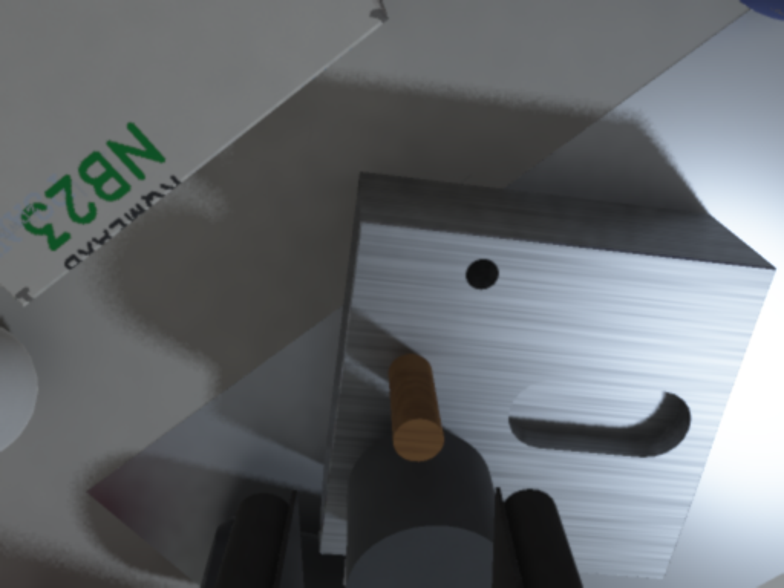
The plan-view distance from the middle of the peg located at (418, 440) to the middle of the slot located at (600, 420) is 59 mm.
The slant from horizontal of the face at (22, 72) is 0°.
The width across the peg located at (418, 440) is 12 mm.
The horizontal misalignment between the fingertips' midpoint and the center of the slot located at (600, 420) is 85 mm.
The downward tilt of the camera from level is 65°.
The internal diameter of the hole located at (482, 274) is 9 mm.
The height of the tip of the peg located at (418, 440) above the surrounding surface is 32 mm.
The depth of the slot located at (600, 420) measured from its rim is 9 mm.
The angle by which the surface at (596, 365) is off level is 0°.
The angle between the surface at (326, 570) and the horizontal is 78°.
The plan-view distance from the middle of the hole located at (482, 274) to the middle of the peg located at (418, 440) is 35 mm.
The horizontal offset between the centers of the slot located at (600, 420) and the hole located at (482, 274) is 60 mm.
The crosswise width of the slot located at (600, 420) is 24 mm.
